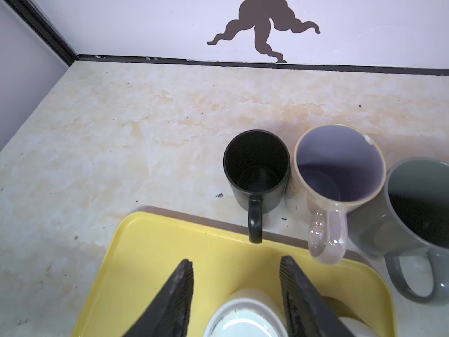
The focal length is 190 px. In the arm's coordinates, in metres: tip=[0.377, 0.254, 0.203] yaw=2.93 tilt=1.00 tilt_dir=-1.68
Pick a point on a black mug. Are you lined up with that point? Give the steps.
Black mug: pixel (257, 157)
Spot straight below the gripper: (255, 273)
Gap right in the picture: about 0.015 m
Gap up in the picture: about 0.141 m
Picture right, in the arm's axes = (cos(yaw), sin(yaw)) = (cos(2.93), sin(2.93)) = (-0.978, 0.210)
Picture up, in the arm's axes = (-sin(yaw), cos(yaw)) = (-0.210, -0.978)
Move = gap right * picture right + gap up * picture up = 0.015 * (-0.978, 0.210) + 0.141 * (-0.210, -0.978) = (-0.044, -0.135) m
Target = tip + move = (0.377, 0.254) + (-0.044, -0.135) = (0.333, 0.119) m
Distance to move = sqrt((-0.044)^2 + (-0.135)^2) = 0.142 m
Lined up (within 0.02 m)? 0.142 >= 0.02, so no
